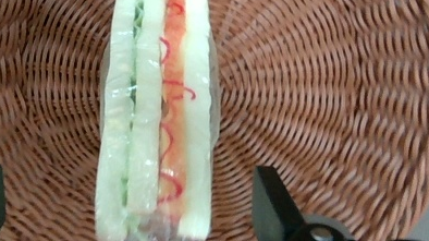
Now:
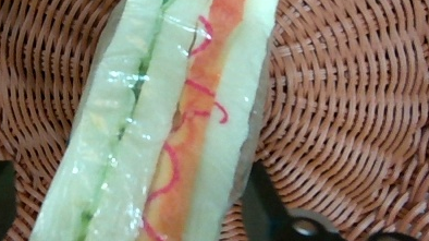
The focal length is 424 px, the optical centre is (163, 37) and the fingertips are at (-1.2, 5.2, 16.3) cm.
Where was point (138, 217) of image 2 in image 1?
[155, 170]
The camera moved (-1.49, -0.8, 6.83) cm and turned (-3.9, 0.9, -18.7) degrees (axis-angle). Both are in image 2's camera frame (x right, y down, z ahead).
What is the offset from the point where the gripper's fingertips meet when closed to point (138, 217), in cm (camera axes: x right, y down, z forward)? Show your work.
Match in image 1: (155, 170)
Lens distortion: small
With the camera's turn undone = (155, 170) rotated by (3.9, -0.9, 18.7) degrees = (112, 129)
Disparity in y = 129 - 217 = -88 px
Pixels from centre = 129 - 37 = 92 px
Depth = (focal length * move down - pixels from centre * move ahead) / disparity = (424 * (-0.8) - 92 * 6.83) / (-88) = (-339.2 - 628.36) / (-88) = -967.56 / (-88) = 11.0 cm
Right of the camera = (x - centre x) * depth / focal length = (138 - 163) * 11.0 / 424 = -0.6 cm
Down from the camera = (y - centre y) * depth / focal length = (217 - 37) * 11.0 / 424 = 4.7 cm
Offset = (right, down, depth) - fingertips = (-0.6, 4.7, 11.0) - (-1.2, 5.2, 16.3) = (0.6, -0.5, -5.3) cm
Between the fingers? no
